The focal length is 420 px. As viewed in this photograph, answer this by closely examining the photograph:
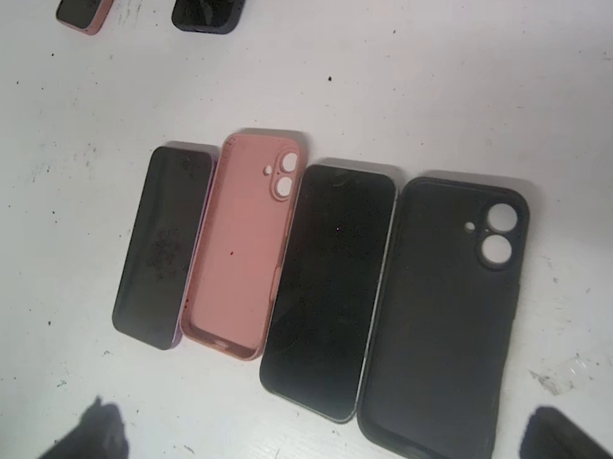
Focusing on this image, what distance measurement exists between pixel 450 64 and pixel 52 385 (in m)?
0.413

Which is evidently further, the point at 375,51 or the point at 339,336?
the point at 375,51

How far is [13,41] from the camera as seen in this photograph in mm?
509

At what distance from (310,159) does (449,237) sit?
0.113 meters

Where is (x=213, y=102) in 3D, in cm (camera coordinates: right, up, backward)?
(-8.0, 10.3, -35.4)

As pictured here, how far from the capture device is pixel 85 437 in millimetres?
87

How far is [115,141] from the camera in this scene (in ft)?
1.312

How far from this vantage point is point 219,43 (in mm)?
360

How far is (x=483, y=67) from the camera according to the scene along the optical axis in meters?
0.256

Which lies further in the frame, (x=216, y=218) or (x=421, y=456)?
(x=216, y=218)

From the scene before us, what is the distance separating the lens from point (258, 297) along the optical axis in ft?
1.005

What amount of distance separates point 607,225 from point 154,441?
33.3cm

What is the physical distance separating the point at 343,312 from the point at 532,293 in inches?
4.33

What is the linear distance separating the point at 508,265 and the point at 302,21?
229mm

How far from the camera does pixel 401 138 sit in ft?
0.905

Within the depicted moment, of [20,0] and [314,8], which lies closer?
[314,8]

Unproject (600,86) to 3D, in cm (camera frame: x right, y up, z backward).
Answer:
(16.8, 7.7, -22.6)

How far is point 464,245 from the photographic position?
24.5 centimetres

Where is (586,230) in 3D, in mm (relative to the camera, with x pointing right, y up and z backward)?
(152, 0, -222)

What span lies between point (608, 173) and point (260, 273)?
22.4 cm

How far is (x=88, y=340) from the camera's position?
0.378 m

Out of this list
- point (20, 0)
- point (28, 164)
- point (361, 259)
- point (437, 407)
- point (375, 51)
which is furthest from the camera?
point (20, 0)

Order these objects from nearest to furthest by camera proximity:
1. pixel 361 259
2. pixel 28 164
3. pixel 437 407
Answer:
pixel 437 407 → pixel 361 259 → pixel 28 164
